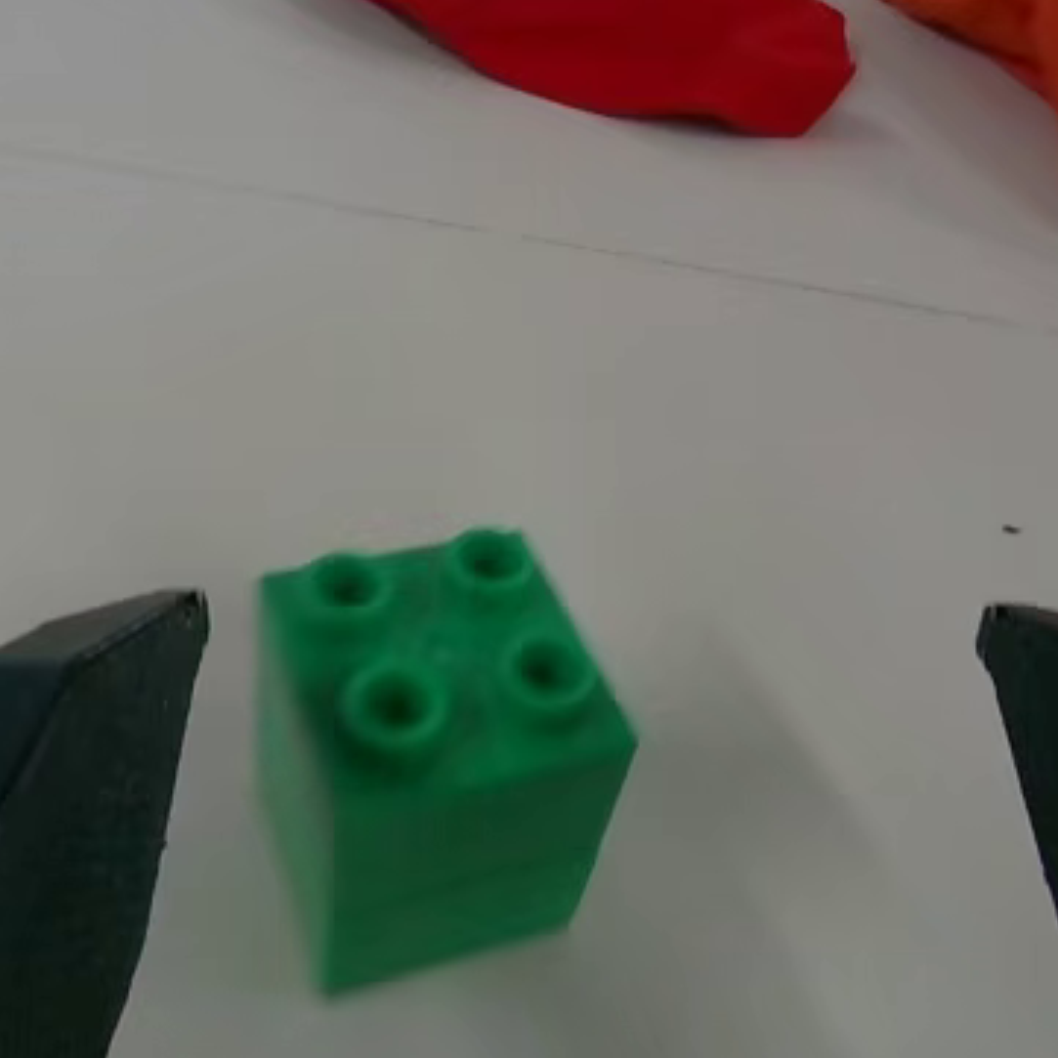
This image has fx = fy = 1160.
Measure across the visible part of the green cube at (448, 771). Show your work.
Actual span ≈ 4.4 cm
Endpoints: (386, 554), (498, 942)
Apparent span = √((498 - 386)² + (942 - 554)²) = 404 px
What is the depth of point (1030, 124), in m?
0.330
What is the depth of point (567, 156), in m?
0.278
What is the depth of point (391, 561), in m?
0.125
